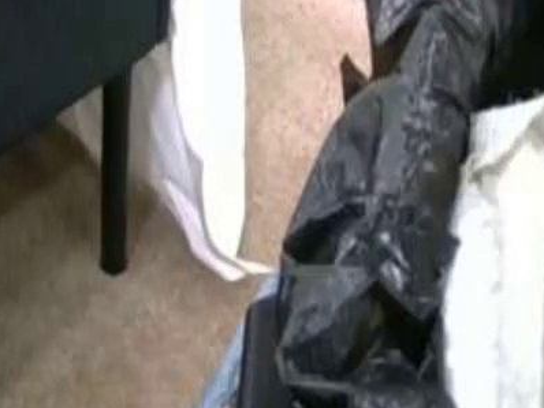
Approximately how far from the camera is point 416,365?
0.309 ft

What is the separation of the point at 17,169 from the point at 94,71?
0.890ft

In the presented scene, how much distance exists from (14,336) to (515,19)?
56.4cm

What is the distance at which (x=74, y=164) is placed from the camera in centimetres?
75.8

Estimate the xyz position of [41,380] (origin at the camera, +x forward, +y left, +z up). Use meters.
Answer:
(0.581, 0.199, -0.116)

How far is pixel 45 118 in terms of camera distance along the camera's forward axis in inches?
19.12

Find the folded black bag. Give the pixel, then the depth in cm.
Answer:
(371,250), 9.7 cm

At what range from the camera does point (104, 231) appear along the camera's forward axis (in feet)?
2.143

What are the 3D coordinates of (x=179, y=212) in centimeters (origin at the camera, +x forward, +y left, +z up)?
(67.2, 9.0, -0.7)

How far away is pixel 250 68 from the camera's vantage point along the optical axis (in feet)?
3.103

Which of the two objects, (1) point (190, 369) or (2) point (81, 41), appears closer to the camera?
(2) point (81, 41)

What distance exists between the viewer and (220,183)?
0.640 metres

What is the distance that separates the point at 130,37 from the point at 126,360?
21.7 cm

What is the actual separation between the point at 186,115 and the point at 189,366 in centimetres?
17.2

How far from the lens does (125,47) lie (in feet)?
1.757

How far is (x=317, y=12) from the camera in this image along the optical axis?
1079mm

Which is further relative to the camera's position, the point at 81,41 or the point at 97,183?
the point at 97,183
